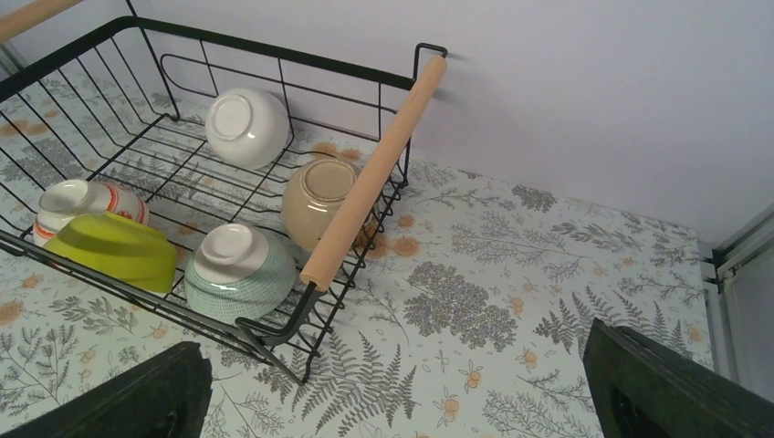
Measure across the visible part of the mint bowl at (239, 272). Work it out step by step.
Physical size ≈ 9.8 cm
Opposite edges: (192, 255), (287, 296)
Apparent size = √((287 − 192)² + (296 − 255)²) = 103 px
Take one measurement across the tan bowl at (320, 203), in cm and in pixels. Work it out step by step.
Physical size ≈ 9.9 cm
Opposite edges: (288, 235), (336, 158)
Apparent size = √((336 − 288)² + (235 − 158)²) = 91 px
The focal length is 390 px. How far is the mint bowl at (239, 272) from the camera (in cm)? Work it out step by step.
Distance from the camera = focal length × physical size / apparent size = 390 × 9.8 / 103 = 37.1 cm
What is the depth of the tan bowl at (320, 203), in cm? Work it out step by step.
Distance from the camera = focal length × physical size / apparent size = 390 × 9.9 / 91 = 42.4 cm
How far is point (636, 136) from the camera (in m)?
0.417
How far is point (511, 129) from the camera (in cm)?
46.7
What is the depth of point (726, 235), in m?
0.477
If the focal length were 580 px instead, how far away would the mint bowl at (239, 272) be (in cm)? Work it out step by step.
Distance from the camera = focal length × physical size / apparent size = 580 × 9.8 / 103 = 55.2 cm
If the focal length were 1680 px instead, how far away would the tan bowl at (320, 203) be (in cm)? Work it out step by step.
Distance from the camera = focal length × physical size / apparent size = 1680 × 9.9 / 91 = 182.8 cm
